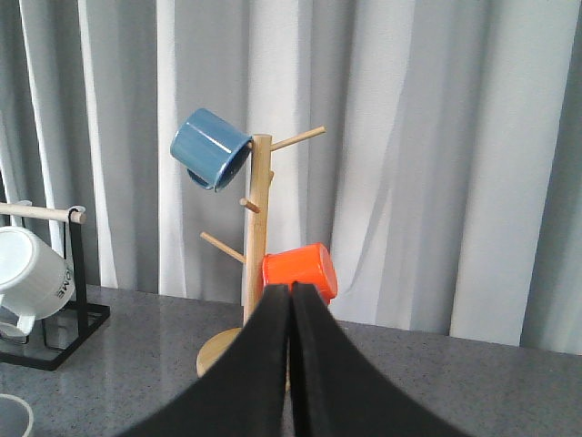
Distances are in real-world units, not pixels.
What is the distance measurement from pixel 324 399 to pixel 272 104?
1.873 ft

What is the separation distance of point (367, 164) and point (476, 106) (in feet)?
0.509

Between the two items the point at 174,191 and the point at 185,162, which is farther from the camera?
the point at 174,191

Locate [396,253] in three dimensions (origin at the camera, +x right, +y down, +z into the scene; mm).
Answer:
(154, 64, 632)

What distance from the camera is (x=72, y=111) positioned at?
69.6 cm

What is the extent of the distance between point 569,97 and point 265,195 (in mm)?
392

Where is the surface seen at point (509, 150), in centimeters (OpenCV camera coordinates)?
(27.5, -7.1, 55.9)

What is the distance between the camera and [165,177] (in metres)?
0.663

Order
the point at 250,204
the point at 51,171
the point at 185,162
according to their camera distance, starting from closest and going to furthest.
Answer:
1. the point at 250,204
2. the point at 185,162
3. the point at 51,171

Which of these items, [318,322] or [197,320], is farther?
[197,320]

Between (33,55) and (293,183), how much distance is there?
41.4cm

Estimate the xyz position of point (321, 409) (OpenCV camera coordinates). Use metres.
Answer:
(0.005, 0.028, 0.062)

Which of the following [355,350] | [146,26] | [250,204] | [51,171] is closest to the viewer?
[355,350]

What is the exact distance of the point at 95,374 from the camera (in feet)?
1.764

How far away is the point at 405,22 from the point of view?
53.6cm

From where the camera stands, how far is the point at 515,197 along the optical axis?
0.572 meters

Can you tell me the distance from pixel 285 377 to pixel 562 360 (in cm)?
68.3

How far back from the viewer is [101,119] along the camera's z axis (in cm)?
65.9

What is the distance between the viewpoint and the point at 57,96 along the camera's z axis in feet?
2.245

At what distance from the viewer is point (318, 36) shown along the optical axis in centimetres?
58.8

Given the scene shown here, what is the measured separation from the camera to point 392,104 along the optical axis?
56.6 cm

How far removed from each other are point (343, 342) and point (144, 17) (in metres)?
0.661

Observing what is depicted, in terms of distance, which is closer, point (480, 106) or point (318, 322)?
point (318, 322)
